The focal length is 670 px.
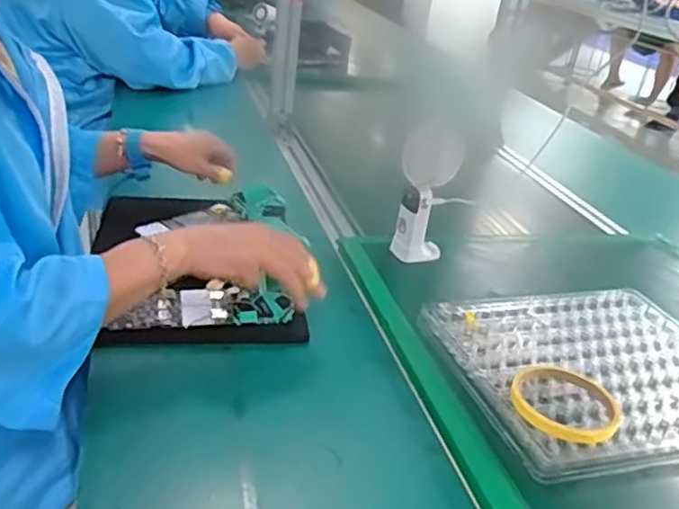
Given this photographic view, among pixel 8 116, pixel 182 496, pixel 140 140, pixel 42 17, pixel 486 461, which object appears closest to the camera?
pixel 182 496

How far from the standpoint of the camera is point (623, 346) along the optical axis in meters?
0.71

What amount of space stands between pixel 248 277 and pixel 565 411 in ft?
1.03

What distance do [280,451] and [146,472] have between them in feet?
0.36

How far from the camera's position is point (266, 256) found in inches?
25.45

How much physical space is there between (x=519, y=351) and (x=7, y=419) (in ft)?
1.62

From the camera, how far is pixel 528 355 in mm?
677

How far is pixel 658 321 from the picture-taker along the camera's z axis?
2.502ft

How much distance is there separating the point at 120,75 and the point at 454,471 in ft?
4.79

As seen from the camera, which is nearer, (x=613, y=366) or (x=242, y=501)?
(x=242, y=501)

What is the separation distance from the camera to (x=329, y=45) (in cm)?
207.1

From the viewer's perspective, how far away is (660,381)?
0.67 metres

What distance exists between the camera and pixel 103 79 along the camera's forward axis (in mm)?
1704

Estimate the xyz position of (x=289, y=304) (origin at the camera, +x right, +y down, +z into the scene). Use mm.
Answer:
(-54, 53, 705)

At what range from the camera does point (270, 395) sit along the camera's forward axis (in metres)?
0.62

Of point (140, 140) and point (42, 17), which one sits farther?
point (42, 17)

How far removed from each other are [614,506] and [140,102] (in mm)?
1333

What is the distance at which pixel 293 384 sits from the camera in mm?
639

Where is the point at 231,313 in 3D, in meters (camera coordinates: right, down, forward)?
(-0.114, 0.062, 0.700)

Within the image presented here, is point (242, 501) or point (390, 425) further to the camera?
point (390, 425)

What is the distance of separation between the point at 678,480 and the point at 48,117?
27.51 inches

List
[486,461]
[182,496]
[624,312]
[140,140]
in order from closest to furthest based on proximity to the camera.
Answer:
[182,496], [486,461], [624,312], [140,140]

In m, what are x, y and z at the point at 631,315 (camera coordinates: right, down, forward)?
(0.331, 0.069, 0.772)
